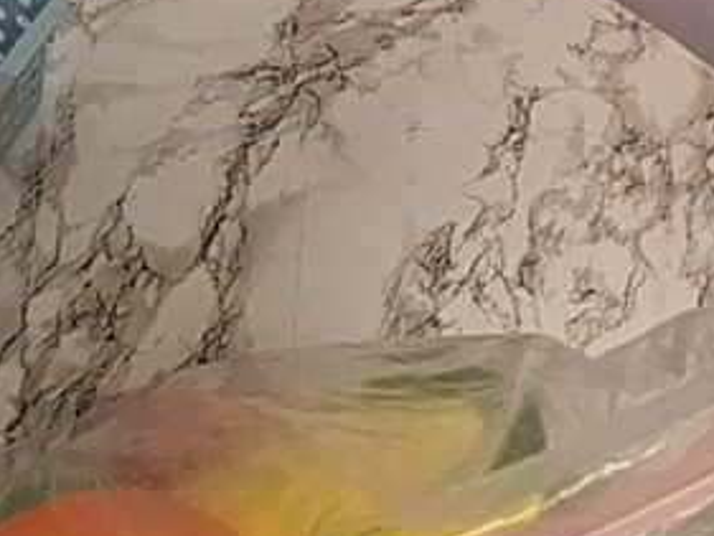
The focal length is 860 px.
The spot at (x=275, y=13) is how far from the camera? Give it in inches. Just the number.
20.6
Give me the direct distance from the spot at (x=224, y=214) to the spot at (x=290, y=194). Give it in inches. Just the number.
1.5
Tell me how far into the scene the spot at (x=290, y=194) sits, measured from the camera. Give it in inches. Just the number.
17.9
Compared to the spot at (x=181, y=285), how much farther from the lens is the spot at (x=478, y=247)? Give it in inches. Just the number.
2.6
